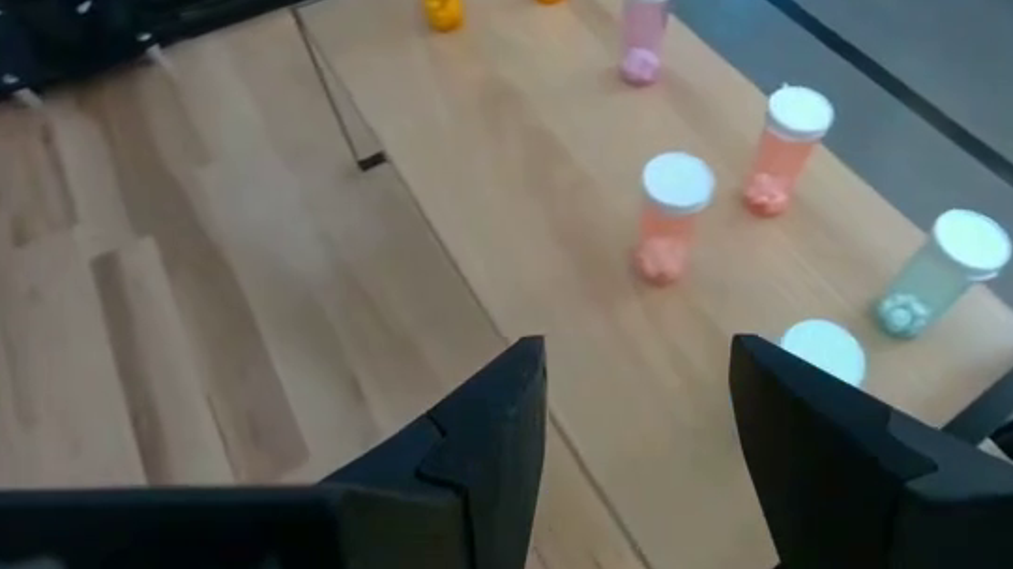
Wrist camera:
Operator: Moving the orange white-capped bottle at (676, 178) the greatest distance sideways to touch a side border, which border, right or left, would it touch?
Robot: Left
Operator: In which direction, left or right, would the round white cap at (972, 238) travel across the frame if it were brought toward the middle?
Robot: Left
